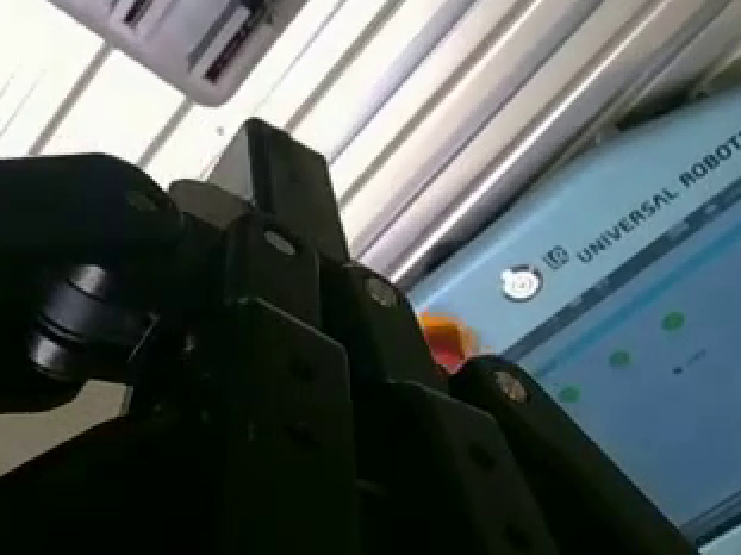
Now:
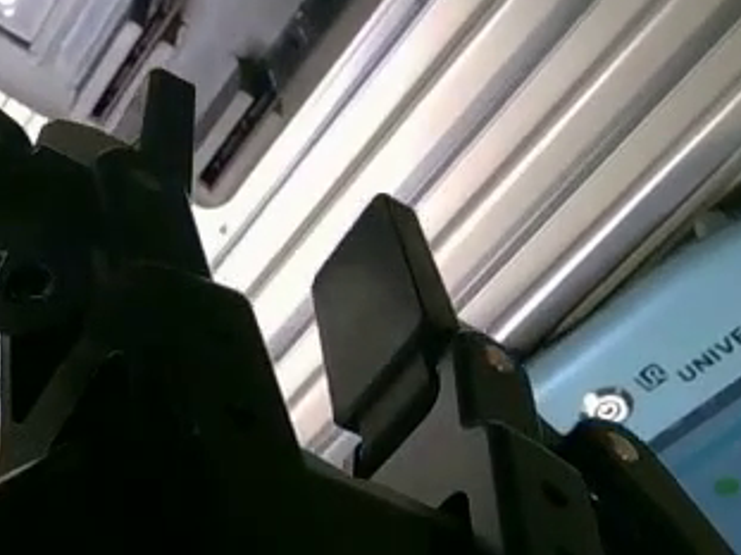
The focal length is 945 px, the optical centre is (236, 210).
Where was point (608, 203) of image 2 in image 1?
[529, 119]
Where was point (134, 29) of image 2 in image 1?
out of view
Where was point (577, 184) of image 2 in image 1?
[504, 102]
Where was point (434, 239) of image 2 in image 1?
[390, 143]
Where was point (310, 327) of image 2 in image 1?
hidden
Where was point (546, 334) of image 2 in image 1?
[479, 229]
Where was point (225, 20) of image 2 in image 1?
out of view
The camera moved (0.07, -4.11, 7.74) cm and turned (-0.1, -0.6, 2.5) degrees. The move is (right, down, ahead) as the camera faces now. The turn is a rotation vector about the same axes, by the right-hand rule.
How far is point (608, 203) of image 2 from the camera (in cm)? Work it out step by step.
Same point in image 1: (529, 119)
Lens distortion: small
Corrected for the turn = (529, 119) rotated by (0.1, 0.6, -2.5) degrees = (536, 104)
Parallax in y = 104 - 203 = -99 px
Pixels from centre = 104 - 210 = -106 px
Depth = (focal length * move down - pixels from centre * move ahead) / parallax = (945 * (-4.11) - (-106) * 7.74) / (-99) = (-3883.95 - (-820.44)) / (-99) = -3063.51 / (-99) = 30.9 cm
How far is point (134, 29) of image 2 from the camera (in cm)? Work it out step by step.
Same point in image 1: out of view, so can't triangulate
Depth ≈ 25.2 cm
